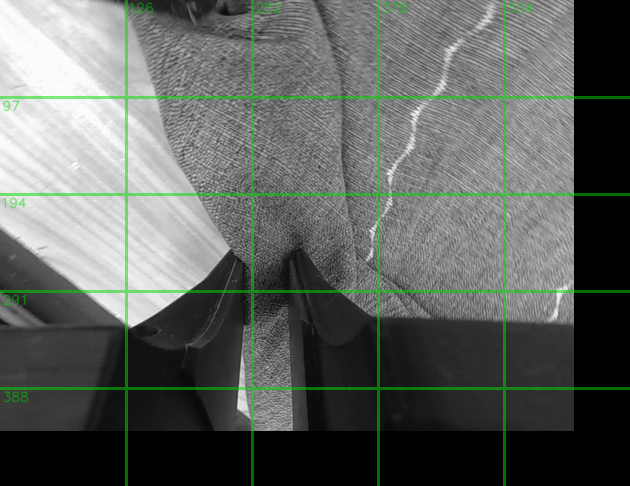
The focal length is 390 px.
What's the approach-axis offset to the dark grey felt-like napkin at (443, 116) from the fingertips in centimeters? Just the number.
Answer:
4.0
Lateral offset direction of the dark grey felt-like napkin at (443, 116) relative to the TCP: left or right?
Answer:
right
